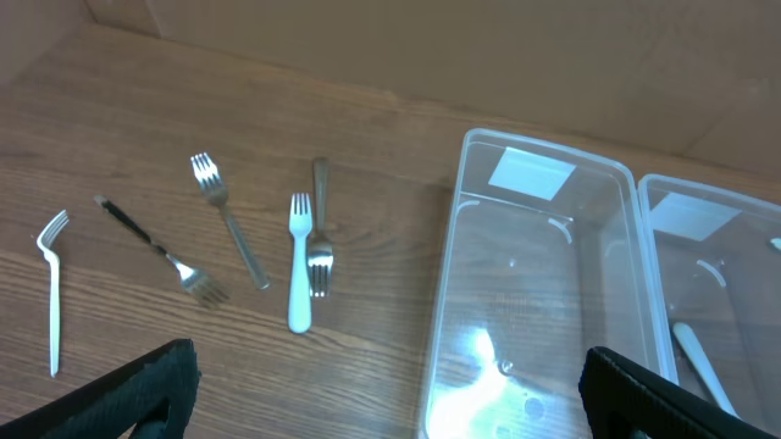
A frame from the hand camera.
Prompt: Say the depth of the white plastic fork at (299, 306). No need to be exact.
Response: around 39 cm

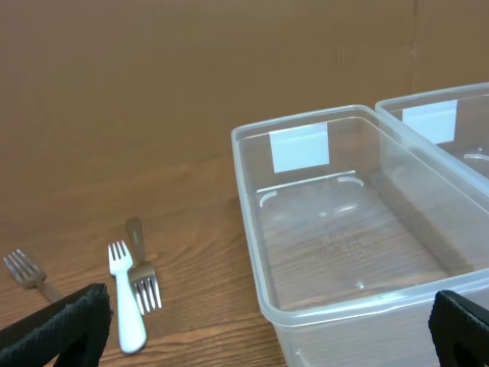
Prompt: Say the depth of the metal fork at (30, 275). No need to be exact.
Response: around 38 cm

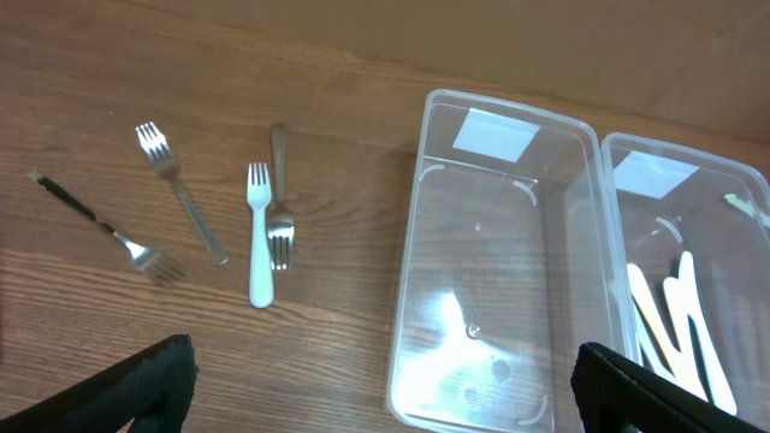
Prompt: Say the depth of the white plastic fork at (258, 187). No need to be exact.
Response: around 42 cm

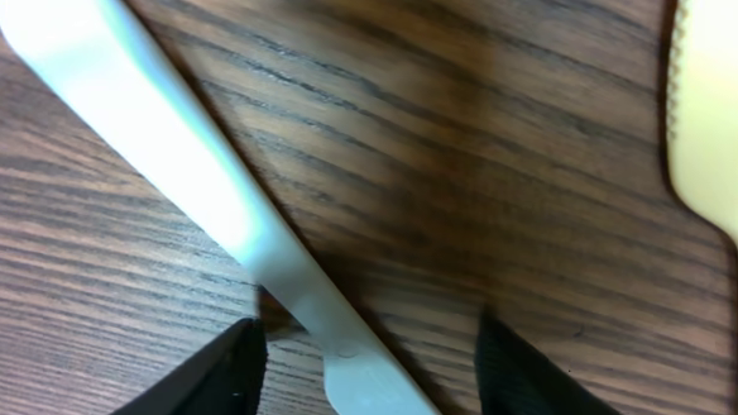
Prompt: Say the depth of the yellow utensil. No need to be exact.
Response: around 7 cm

